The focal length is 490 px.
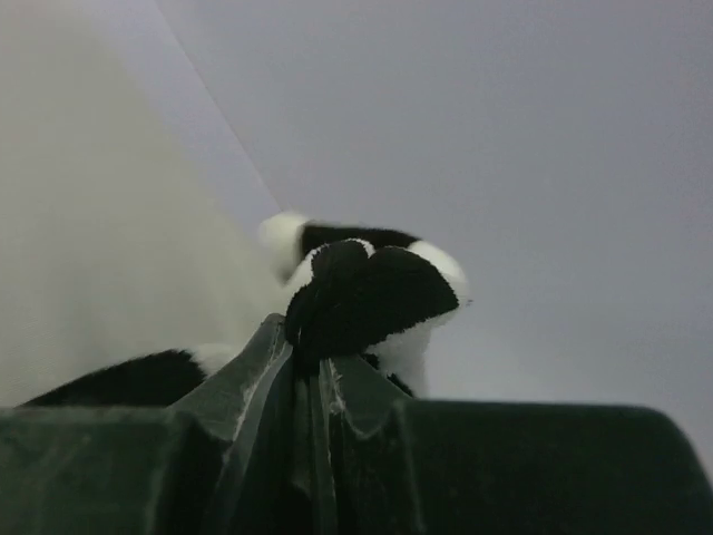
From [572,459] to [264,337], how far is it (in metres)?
0.093

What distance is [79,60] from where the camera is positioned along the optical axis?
62.9 centimetres

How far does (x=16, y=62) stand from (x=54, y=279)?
0.282 meters

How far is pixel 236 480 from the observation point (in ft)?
0.155

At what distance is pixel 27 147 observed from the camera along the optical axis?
575mm

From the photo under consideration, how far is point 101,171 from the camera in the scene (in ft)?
2.081

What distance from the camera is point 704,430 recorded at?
0.401 meters

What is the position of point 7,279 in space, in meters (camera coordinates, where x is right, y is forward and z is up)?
(-0.440, 0.558, -0.015)

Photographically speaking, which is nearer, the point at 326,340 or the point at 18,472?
the point at 18,472

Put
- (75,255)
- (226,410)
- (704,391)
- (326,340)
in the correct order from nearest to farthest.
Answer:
(226,410)
(326,340)
(704,391)
(75,255)

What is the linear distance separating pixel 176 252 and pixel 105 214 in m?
0.109

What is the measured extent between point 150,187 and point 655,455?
723 mm

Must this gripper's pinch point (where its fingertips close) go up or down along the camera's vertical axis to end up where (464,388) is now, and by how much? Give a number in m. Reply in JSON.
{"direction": "down", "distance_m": 0.137}

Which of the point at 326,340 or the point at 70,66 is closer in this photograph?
the point at 326,340

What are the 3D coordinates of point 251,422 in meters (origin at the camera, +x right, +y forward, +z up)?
(-0.015, 0.067, -0.022)

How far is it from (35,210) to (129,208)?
0.118m

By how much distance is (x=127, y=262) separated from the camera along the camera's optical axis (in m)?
0.639

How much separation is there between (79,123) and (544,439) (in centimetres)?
74.1

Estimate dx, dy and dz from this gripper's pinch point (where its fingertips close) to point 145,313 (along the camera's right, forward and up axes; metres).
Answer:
(-0.277, 0.491, -0.045)

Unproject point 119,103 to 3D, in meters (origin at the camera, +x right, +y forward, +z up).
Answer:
(-0.347, 0.667, 0.241)

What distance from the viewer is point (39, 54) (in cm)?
58.6

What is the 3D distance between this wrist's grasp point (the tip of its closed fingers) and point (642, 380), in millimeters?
382

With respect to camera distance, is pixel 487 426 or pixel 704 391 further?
pixel 704 391

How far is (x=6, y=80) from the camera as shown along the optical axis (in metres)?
0.560

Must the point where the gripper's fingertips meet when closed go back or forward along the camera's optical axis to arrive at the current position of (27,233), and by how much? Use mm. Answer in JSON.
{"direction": "forward", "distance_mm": 422}

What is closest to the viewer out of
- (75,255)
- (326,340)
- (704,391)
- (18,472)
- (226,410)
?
(18,472)

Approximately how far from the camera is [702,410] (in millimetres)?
392
